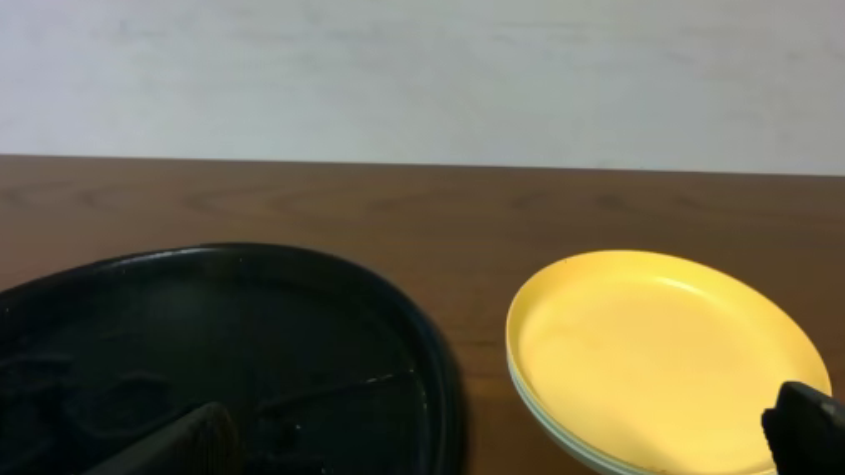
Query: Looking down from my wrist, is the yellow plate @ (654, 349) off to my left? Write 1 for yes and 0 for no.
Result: 0
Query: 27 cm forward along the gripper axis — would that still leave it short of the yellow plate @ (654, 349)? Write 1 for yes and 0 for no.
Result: 0
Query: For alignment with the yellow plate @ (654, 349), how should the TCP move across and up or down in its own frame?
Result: right 10.5 cm / down 13.7 cm
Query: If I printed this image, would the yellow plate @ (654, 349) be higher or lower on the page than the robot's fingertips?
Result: higher
